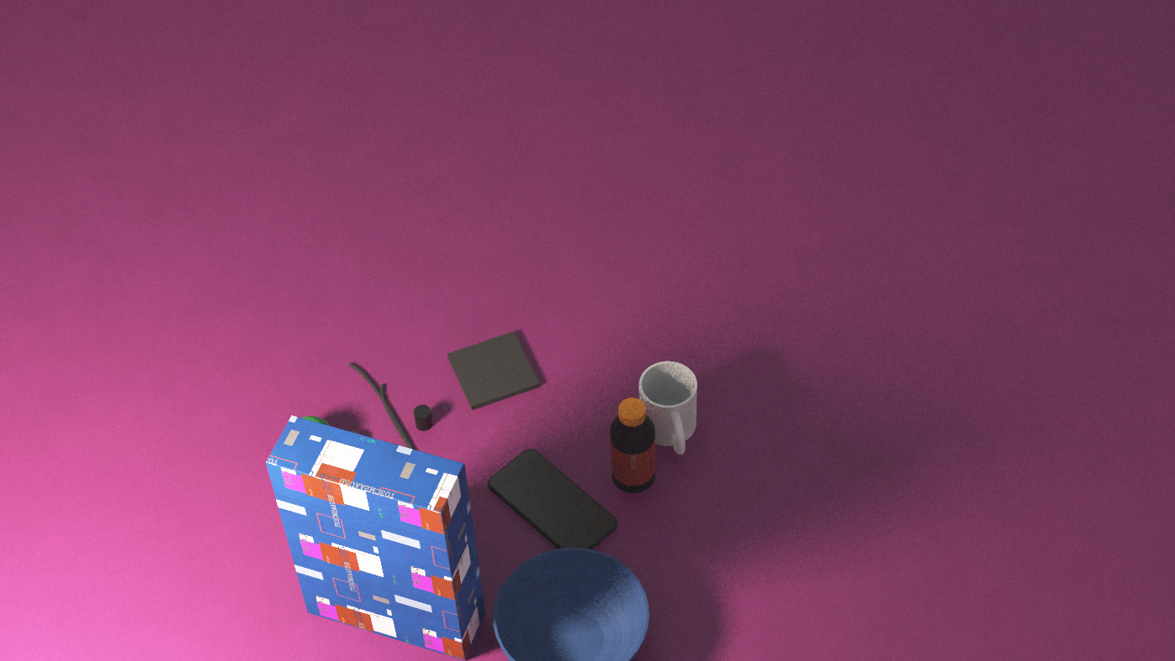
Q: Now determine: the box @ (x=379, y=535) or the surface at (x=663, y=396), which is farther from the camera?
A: surface at (x=663, y=396)
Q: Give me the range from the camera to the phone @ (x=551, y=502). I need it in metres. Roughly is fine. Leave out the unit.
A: 2.2
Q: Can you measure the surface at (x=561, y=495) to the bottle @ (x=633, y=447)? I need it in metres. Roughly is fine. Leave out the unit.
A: 0.1
